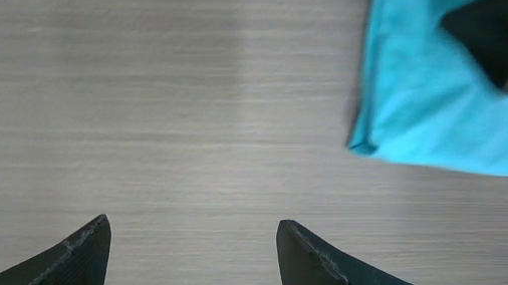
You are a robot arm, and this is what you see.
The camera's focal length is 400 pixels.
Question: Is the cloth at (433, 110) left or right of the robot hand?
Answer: The cloth at (433, 110)? right.

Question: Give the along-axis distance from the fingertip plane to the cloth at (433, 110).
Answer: Approx. 14.4 cm.

